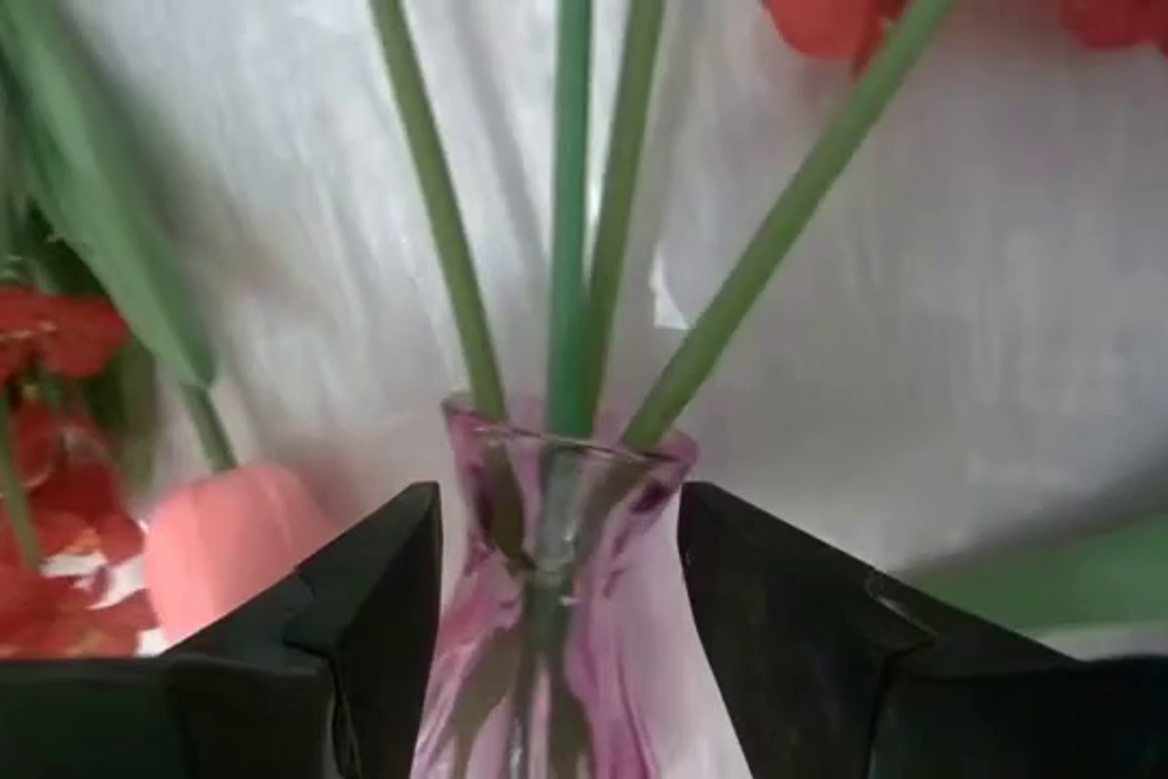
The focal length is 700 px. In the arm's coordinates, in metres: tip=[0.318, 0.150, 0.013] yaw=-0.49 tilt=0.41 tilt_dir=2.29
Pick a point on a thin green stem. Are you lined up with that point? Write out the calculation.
Thin green stem: pixel (634, 100)
Where the gripper would land: (560, 518)
Offset right in the image: about 0.007 m
Offset up in the image: about 0.064 m
Image right, in the arm's axes = (cos(yaw), sin(yaw)) = (cos(-0.49), sin(-0.49)) = (0.882, -0.471)
Image up, in the arm's axes = (-sin(yaw), cos(yaw)) = (0.471, 0.882)
Move = offset right * image right + offset up * image up = 0.007 * (0.882, -0.471) + 0.064 * (0.471, 0.882) = (0.036, 0.053) m
Target = tip + move = (0.318, 0.150) + (0.036, 0.053) = (0.354, 0.203) m
Length of the move = sqrt(0.036^2 + 0.053^2) = 0.064 m
Lined up (within 0.02 m)? 0.064 >= 0.02, so no
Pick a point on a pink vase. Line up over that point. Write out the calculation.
Pink vase: pixel (528, 717)
Where the gripper would land: (560, 518)
Offset right in the image: about -0.005 m
Offset up in the image: about -0.035 m
Image right, in the arm's axes = (cos(yaw), sin(yaw)) = (cos(-0.49), sin(-0.49)) = (0.882, -0.471)
Image up, in the arm's axes = (-sin(yaw), cos(yaw)) = (0.471, 0.882)
Move = offset right * image right + offset up * image up = -0.005 * (0.882, -0.471) + (-0.035) * (0.471, 0.882) = (-0.021, -0.029) m
Target = tip + move = (0.318, 0.150) + (-0.021, -0.029) = (0.297, 0.121) m
Length of the move = sqrt((-0.021)^2 + (-0.029)^2) = 0.036 m
Already lined up (within 0.02 m)? 0.036 >= 0.02, so no
